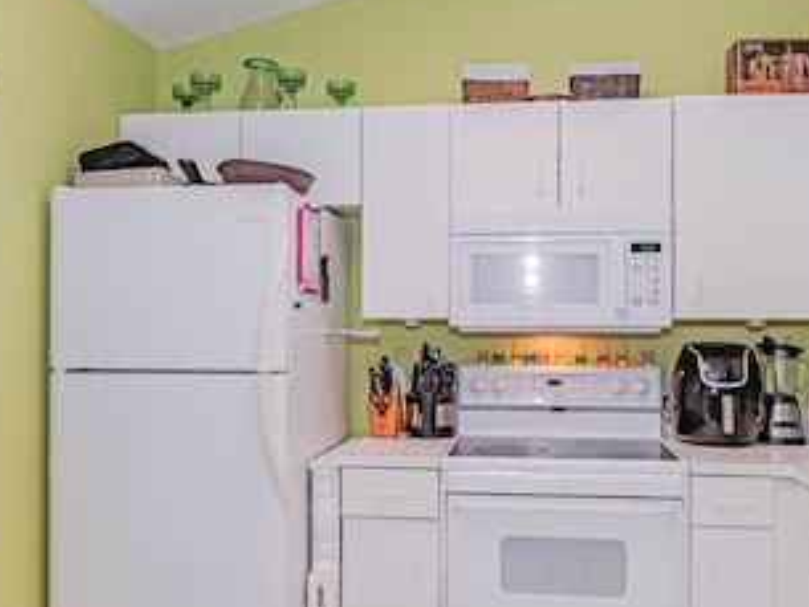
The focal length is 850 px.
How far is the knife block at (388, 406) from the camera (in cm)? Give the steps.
Edges: (395, 381), (397, 438)
Physical size ≈ 20.5 cm
Apparent size = √((397 - 395)² + (438 - 381)²) = 57 px
Depth = focal length × physical size / apparent size = 850 × 20.5 / 57 = 305.7 cm
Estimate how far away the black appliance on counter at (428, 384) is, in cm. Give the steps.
Edges: (428, 343), (426, 437)
Physical size ≈ 34.6 cm
Apparent size = √((428 - 426)² + (437 - 343)²) = 94 px
Depth = focal length × physical size / apparent size = 850 × 34.6 / 94 = 312.9 cm
